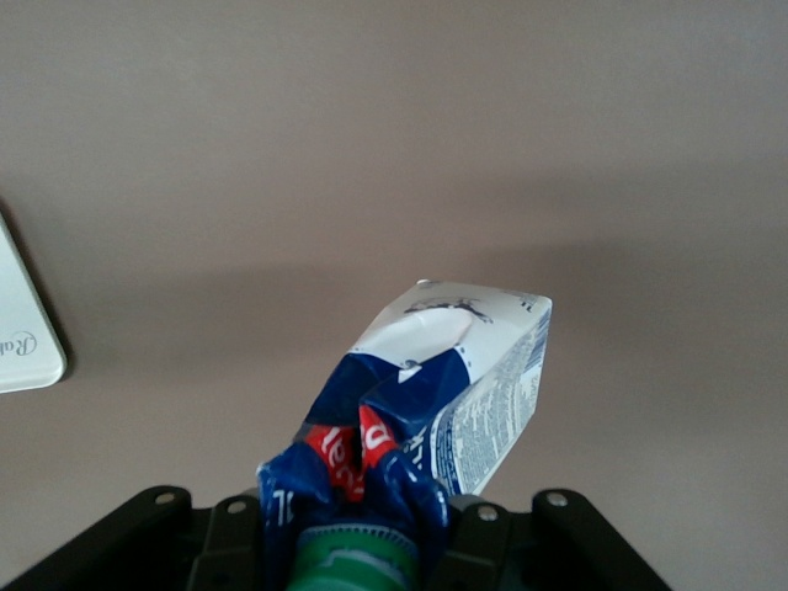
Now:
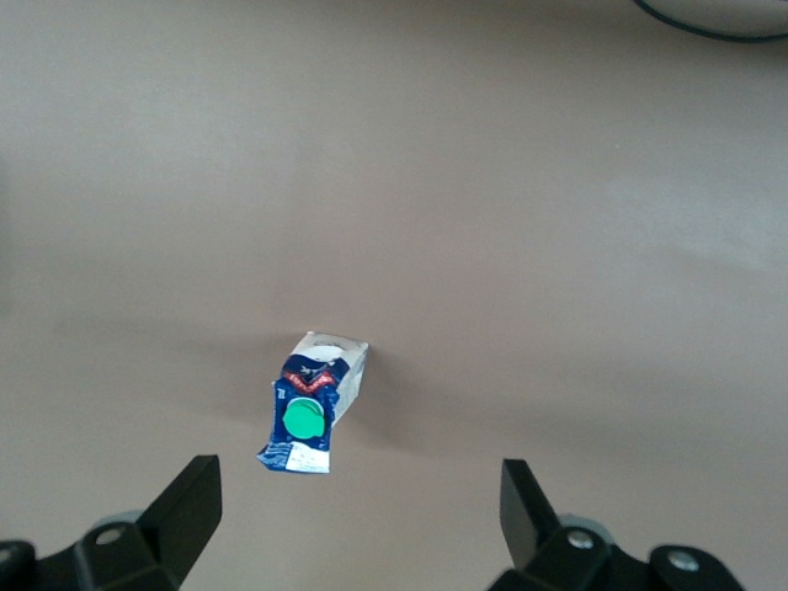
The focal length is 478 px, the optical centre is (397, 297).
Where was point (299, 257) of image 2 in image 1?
[439, 210]
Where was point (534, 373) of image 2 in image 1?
[740, 273]
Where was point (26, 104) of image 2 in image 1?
[46, 106]
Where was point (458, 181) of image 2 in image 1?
[626, 59]
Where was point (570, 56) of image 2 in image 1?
out of view
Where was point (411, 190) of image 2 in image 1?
[566, 87]
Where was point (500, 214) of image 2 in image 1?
[685, 89]
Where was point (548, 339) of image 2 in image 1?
[755, 230]
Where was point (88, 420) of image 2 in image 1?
[241, 445]
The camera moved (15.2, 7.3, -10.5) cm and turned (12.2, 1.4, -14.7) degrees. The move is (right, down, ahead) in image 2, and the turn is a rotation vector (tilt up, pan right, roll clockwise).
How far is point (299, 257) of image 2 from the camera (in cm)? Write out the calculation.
Same point in image 1: (439, 210)
Lens distortion: small
Corrected for the turn = (439, 210) rotated by (-12.2, -1.4, 14.7) degrees = (434, 323)
Disparity in x = 434 − 299 = 135 px
Pixels from centre = 434 − 397 = 37 px
Depth = (focal length × move right − pixels from centre × move ahead) / disparity = (478 × 15.2 − 37 × (-10.5)) / 135 = (7265.6 − (-388.5)) / 135 = 7654.1 / 135 = 56.7 cm
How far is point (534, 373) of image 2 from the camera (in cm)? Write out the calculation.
Same point in image 1: (740, 273)
Lens distortion: small
Corrected for the turn = (740, 273) rotated by (-12.2, -1.4, 14.7) degrees = (715, 462)
Disparity in x = 715 − 534 = 181 px
Pixels from centre = 715 − 397 = 318 px
Depth = (focal length × move right − pixels from centre × move ahead) / disparity = (478 × 15.2 − 318 × (-10.5)) / 181 = (7265.6 − (-3339)) / 181 = 10604.6 / 181 = 58.6 cm
